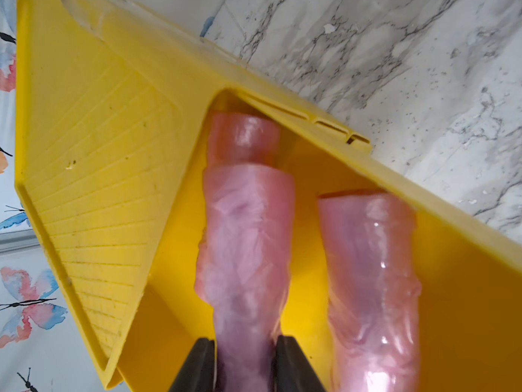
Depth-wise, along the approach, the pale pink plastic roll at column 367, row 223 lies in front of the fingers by 2.0 cm.
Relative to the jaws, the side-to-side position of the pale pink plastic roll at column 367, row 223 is 4.8 cm to the right.
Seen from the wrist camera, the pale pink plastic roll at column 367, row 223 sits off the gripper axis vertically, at 4.2 cm up.
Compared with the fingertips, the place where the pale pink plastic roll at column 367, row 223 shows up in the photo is higher.
